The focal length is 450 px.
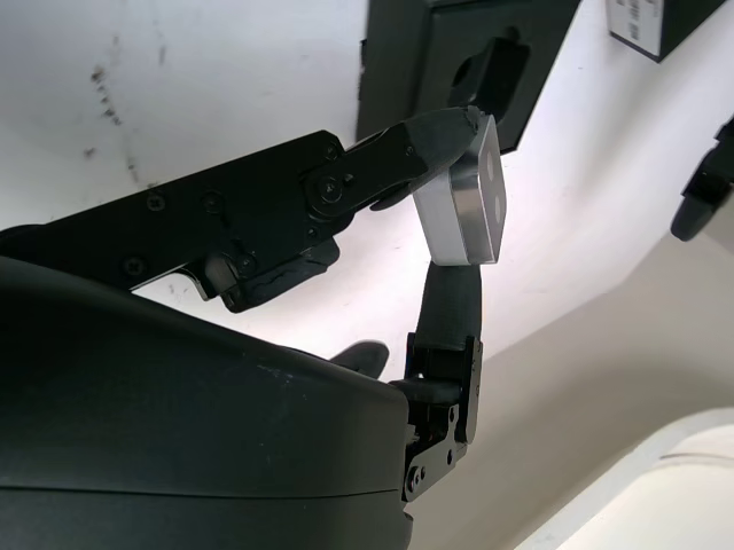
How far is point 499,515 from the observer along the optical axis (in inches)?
34.66

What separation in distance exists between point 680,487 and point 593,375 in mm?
272

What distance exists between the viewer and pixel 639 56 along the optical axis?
0.33 metres

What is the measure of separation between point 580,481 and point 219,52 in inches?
38.66

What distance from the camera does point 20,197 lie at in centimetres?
16.7

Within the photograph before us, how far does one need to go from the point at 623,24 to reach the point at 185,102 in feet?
0.83

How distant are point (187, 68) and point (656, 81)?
0.37 meters

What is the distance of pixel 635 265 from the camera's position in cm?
85.3

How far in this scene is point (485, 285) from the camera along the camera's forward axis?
508 mm

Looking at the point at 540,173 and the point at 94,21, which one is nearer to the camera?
the point at 94,21

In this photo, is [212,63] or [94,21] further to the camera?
[212,63]

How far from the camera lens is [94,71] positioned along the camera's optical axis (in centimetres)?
15.0

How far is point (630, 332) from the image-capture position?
42.21 inches

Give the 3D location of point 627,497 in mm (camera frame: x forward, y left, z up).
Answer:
(895, -503, -445)

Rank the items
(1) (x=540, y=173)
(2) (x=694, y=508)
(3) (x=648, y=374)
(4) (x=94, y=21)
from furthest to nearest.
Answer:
1. (3) (x=648, y=374)
2. (2) (x=694, y=508)
3. (1) (x=540, y=173)
4. (4) (x=94, y=21)

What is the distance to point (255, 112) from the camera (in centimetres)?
19.5

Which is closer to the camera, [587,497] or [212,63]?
[212,63]

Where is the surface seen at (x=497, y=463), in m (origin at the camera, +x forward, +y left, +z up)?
(0.962, -0.258, -0.402)

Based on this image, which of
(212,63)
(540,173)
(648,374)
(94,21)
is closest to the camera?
(94,21)

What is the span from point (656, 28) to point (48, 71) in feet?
0.94

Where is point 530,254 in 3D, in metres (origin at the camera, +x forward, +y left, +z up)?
(0.510, -0.174, 0.024)

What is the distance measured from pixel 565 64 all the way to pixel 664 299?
37.55 inches

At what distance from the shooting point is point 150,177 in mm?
191
